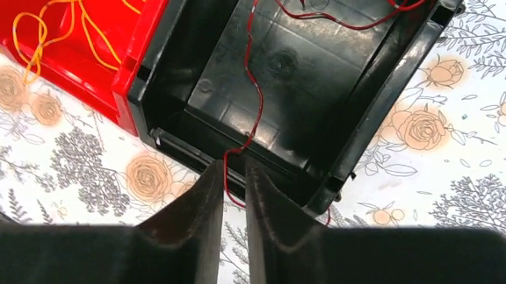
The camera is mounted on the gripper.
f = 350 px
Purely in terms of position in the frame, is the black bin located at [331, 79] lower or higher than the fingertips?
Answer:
Higher.
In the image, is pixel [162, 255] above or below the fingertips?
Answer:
Below.
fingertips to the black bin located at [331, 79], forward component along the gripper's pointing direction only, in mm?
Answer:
92 mm.
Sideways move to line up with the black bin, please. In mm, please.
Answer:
Right 65 mm.
